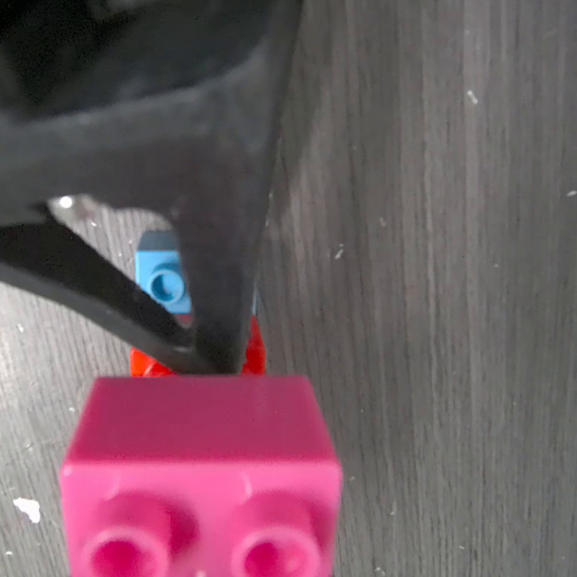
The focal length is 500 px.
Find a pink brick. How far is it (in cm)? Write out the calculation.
Position in the image: (202, 474)
Edge pixels: (68, 542), (333, 540)
Size in the image = sqrt((333 - 68)^2 + (542 - 540)^2) = 265 px
True size ≈ 3.0 cm
Distance = focal length * true size / size in the image = 500 * 3.0 / 265 = 5.7 cm
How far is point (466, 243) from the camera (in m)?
0.146
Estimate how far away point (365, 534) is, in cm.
17.3
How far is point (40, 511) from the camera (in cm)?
16.9
